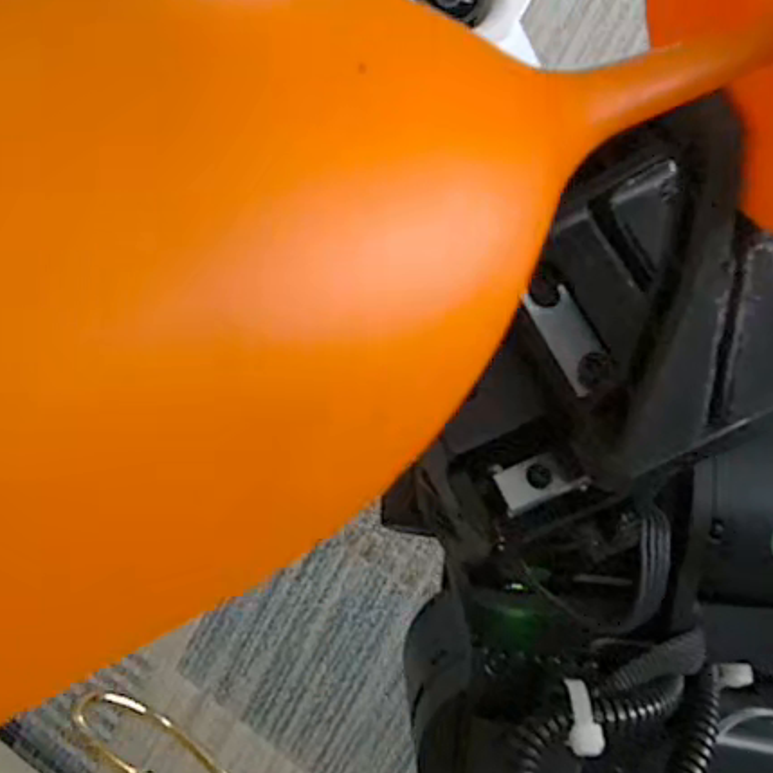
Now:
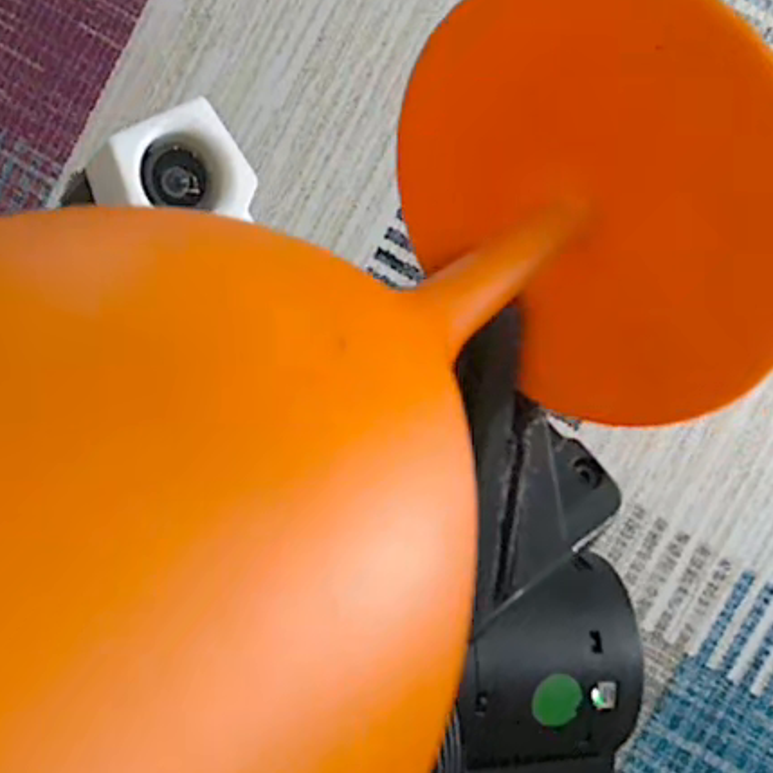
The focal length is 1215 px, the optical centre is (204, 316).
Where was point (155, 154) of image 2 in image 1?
moved
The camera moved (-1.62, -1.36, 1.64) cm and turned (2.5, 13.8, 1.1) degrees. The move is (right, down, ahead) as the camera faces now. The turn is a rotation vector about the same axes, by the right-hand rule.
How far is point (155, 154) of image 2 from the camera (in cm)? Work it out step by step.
Match in image 1: it moved, so can't triangulate
Estimated depth: about 30.3 cm
